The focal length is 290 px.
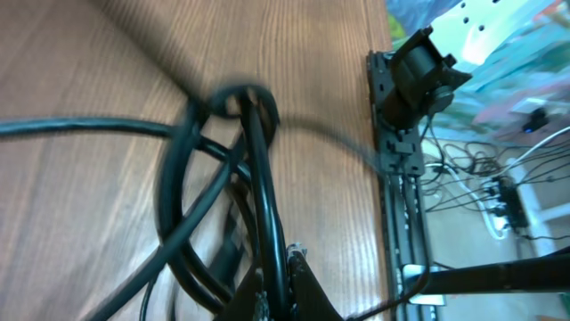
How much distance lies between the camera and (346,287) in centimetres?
37.4

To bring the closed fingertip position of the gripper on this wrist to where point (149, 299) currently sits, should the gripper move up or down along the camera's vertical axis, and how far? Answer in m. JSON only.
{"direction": "down", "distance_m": 0.128}

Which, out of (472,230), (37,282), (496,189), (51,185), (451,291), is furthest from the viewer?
(496,189)

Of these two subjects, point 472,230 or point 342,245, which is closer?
point 342,245

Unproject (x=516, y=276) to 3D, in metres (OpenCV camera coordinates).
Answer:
(0.186, 0.093, 0.231)

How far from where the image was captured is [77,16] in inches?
19.78

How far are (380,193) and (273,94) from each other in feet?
0.772

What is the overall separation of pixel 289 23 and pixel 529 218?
1615 millimetres

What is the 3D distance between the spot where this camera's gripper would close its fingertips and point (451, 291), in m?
0.283

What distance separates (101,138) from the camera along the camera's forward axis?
41.2 centimetres

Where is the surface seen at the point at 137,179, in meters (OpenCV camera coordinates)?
(-0.203, 0.026, 0.394)

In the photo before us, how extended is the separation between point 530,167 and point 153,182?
75.72 inches

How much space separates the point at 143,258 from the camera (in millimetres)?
353

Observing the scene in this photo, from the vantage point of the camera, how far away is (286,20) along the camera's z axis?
0.571 metres

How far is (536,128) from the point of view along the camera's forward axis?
54.90 inches

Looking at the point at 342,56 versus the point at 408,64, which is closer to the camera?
the point at 408,64

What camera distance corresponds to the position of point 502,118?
1.427 metres

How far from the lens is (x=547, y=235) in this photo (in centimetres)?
142.1

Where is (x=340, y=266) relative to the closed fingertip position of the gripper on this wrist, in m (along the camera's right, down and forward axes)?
(0.074, 0.106, 0.289)

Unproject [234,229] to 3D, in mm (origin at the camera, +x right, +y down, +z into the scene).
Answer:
(-69, 92, 390)

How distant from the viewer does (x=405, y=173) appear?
431 mm

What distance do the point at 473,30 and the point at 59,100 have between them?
55.1 cm

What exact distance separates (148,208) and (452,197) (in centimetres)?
149.8

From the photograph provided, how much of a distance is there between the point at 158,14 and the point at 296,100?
0.307 meters

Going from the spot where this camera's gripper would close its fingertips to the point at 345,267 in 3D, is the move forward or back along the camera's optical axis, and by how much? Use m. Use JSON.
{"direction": "forward", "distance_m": 0.290}

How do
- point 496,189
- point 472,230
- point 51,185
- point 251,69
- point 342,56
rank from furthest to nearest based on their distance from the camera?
point 496,189 → point 472,230 → point 342,56 → point 251,69 → point 51,185

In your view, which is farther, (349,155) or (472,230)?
(472,230)
